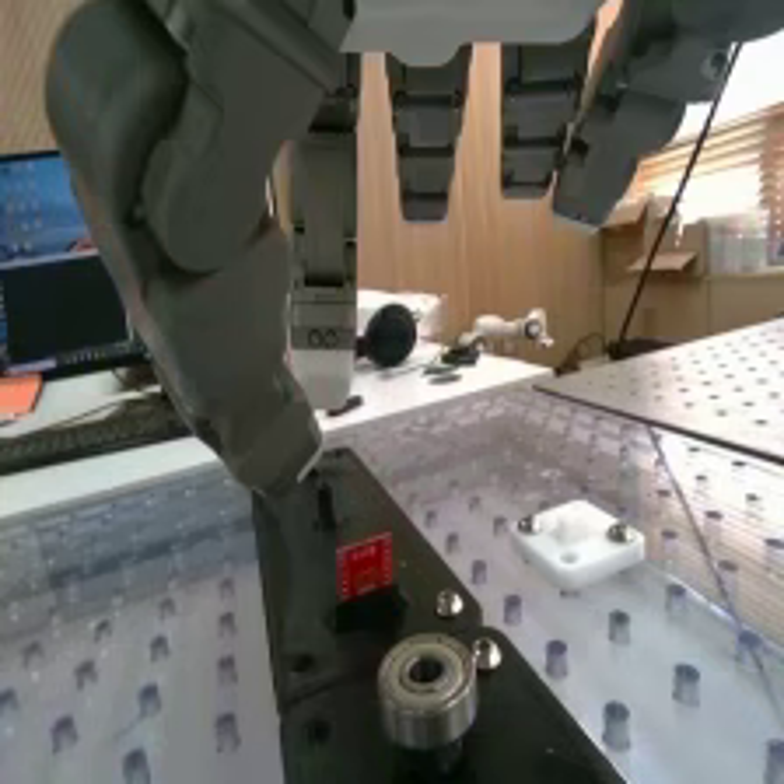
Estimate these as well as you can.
Query: depth from camera for the pcb board at (365, 565)
In centimetres, please. No need to be exact.
Result: The depth at the pcb board at (365, 565) is 16 cm.
Query: Width of the metal cylinder at (428, 694) please. In centimetres, please. No need to be exact.
Result: The span of the metal cylinder at (428, 694) from edge to edge is 2 cm.
Query: camera to the black peg at (327, 505) distance pls
In centimetres, please. No need to be exact.
Result: As far as I can tell, the black peg at (327, 505) is 23 cm from the camera.
